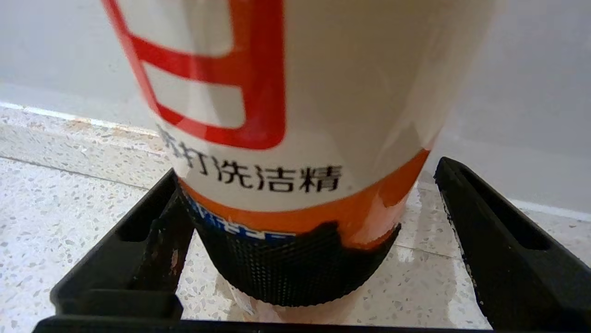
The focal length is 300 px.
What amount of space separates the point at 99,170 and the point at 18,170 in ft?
0.22

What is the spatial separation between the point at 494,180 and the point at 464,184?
0.10m

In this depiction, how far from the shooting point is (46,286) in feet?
0.57

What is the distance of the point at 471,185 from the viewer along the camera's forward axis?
108 millimetres

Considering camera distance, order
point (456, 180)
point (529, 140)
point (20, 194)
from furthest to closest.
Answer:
point (20, 194) → point (529, 140) → point (456, 180)

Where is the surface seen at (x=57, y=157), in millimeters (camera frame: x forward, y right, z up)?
(217, -175, 10)

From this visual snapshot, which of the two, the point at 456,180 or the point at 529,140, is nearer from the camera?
the point at 456,180

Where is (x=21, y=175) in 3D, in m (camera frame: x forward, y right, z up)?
(0.224, -0.207, -0.004)

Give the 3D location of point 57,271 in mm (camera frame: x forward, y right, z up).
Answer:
(180, -145, -60)

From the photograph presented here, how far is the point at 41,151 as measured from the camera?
0.21 m

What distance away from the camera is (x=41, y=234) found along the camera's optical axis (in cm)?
19.4

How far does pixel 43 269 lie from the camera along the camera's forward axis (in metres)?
0.18

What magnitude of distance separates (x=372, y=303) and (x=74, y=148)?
0.712 feet

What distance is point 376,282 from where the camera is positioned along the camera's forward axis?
0.579 ft

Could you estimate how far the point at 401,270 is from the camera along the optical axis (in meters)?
0.18

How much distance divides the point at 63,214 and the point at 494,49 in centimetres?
27.0

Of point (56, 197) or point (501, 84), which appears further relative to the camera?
point (56, 197)

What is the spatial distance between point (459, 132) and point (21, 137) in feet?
0.94

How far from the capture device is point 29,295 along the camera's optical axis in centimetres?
17.0

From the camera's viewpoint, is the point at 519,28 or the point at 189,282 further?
the point at 189,282

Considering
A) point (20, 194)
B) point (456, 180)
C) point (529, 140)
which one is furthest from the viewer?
point (20, 194)

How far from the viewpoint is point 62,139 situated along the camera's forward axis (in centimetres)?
19.8
